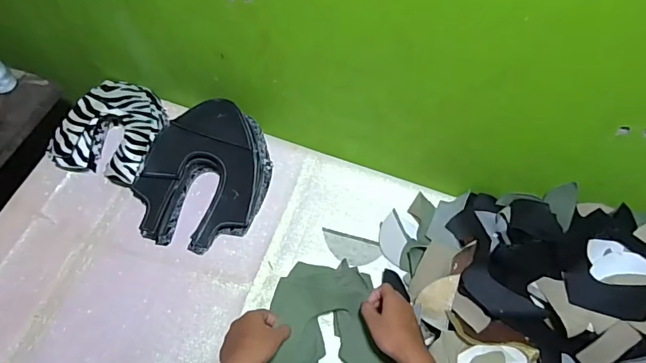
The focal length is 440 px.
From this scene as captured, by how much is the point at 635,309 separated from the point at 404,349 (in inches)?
12.91

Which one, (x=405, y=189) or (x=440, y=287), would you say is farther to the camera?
(x=405, y=189)

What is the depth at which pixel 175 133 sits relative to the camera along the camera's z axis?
70.4 centimetres

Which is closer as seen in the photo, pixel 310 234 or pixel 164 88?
pixel 310 234

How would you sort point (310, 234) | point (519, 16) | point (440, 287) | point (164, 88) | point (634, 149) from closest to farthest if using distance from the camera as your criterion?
1. point (519, 16)
2. point (634, 149)
3. point (440, 287)
4. point (310, 234)
5. point (164, 88)

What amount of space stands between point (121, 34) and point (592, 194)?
79.2 cm

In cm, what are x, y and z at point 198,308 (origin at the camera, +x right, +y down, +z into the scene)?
(-18.9, 19.3, 66.2)

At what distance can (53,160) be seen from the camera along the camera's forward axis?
0.737 meters

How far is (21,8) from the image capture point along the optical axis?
2.592 feet

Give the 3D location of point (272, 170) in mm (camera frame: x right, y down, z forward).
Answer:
(-90, -20, 780)

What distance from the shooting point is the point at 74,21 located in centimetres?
74.3

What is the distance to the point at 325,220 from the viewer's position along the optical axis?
2.429 ft

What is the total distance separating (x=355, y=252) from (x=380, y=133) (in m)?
0.198

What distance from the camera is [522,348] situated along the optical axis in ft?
2.033

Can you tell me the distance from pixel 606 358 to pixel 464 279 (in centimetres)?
21.0

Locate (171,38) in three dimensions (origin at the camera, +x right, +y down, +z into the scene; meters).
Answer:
(-0.242, -0.229, 0.698)

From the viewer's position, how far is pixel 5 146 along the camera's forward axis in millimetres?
794

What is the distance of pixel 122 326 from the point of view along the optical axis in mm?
644

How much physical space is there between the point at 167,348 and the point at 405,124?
1.580 feet

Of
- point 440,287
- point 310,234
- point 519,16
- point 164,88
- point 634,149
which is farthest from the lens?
point 164,88

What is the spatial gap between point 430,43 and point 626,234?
1.341ft

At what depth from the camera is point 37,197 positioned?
723mm

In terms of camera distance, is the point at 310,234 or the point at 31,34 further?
the point at 31,34
